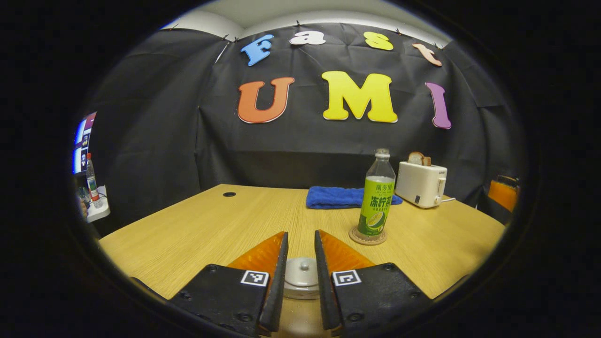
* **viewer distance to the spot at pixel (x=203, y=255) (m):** 0.186
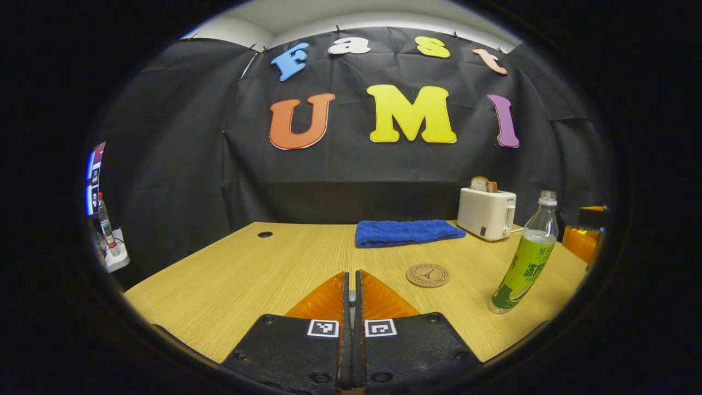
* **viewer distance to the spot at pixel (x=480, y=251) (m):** 0.345
